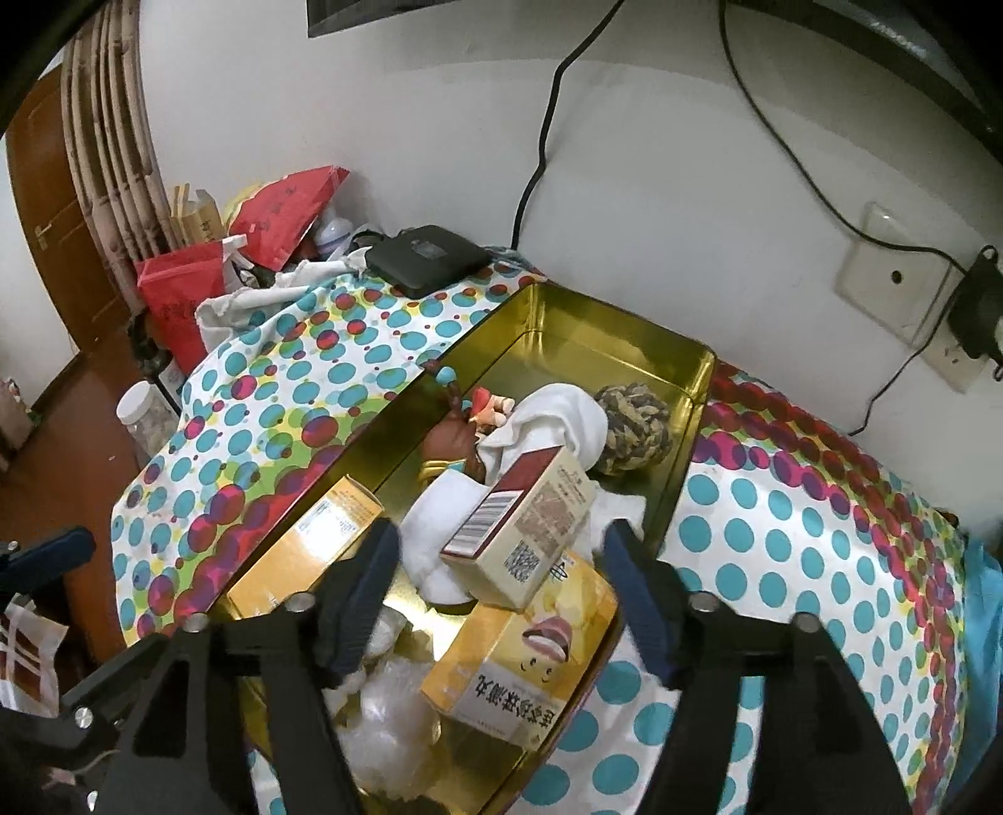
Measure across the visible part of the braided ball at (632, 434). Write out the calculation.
True size ≈ 5.1 cm
Endpoints: (632, 382), (633, 471)
Apparent size = sqrt((633 - 632)^2 + (471 - 382)^2) = 89 px
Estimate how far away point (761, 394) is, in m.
0.282
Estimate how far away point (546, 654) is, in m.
0.132
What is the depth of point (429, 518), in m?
0.158
